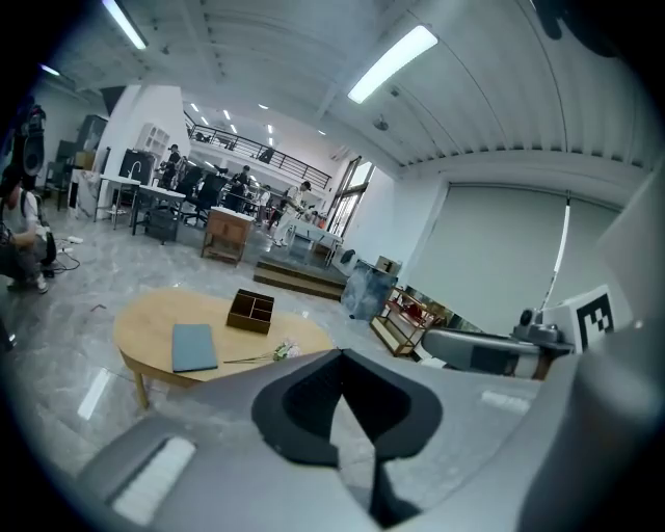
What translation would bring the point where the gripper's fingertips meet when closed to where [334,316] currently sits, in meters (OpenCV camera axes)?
(-0.039, 0.558, 1.917)

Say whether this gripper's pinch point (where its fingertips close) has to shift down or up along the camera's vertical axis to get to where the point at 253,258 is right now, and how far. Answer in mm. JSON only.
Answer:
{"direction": "up", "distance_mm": 258}

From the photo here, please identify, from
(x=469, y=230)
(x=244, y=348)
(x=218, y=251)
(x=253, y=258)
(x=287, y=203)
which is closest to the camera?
(x=244, y=348)

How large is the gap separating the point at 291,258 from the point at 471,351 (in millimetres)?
3075

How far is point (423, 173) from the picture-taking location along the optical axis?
213.4cm

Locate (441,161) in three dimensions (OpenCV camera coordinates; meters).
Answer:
(1.585, -1.652, 1.835)

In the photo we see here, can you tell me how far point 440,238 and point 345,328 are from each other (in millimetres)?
1780

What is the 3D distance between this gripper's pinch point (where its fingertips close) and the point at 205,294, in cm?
91.0

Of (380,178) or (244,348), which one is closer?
(244,348)

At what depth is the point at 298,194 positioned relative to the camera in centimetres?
324.6

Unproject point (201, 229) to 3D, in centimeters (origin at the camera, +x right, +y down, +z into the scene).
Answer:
(-226.6, -69.1, 210.6)

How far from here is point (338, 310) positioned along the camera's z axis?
222.8cm

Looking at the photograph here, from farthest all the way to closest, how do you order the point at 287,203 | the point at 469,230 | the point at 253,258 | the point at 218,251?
1. the point at 287,203
2. the point at 253,258
3. the point at 218,251
4. the point at 469,230

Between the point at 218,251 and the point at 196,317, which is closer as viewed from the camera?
the point at 196,317

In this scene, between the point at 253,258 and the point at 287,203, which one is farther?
the point at 287,203

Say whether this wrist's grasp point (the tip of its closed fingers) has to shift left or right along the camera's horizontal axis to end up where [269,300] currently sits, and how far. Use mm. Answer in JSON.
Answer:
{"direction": "left", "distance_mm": 349}

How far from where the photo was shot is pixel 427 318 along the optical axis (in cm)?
171.1

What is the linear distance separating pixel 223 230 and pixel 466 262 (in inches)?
125.87

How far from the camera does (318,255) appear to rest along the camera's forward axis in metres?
4.169

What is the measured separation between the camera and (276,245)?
3412 millimetres

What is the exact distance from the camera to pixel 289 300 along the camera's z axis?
192.7cm

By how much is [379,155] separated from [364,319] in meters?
2.824

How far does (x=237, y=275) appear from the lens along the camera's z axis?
6.254 feet

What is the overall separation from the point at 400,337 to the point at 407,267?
3.265ft

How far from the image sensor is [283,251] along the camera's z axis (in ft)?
10.399

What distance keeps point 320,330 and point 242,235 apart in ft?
6.254

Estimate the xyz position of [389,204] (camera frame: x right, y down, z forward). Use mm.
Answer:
(1029, -1294, 2847)
